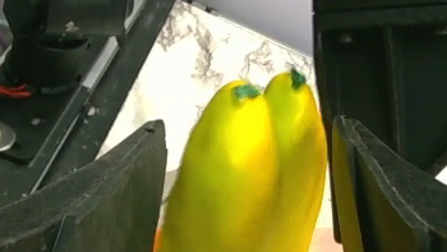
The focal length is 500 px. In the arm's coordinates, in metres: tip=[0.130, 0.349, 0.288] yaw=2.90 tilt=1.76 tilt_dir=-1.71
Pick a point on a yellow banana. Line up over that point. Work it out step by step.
Yellow banana: pixel (246, 205)
Going straight down, the gripper lands at: (255, 133)
Offset right in the image ≈ -0.001 m
Offset up in the image ≈ -0.025 m
Image right, in the arm's axes = (cos(yaw), sin(yaw)) = (cos(2.90), sin(2.90)) = (-0.971, 0.239)
Image up, in the arm's axes = (-sin(yaw), cos(yaw)) = (-0.239, -0.971)
Move = offset right × image right + offset up × image up = -0.001 × (-0.971, 0.239) + (-0.025) × (-0.239, -0.971) = (0.007, 0.024) m
Target = tip + move = (0.130, 0.349) + (0.007, 0.024) = (0.137, 0.373) m
Distance to move = √(0.007² + 0.024²) = 0.025 m
Lined up to begin with (within 0.02 m)? 0.025 ≥ 0.02, so no
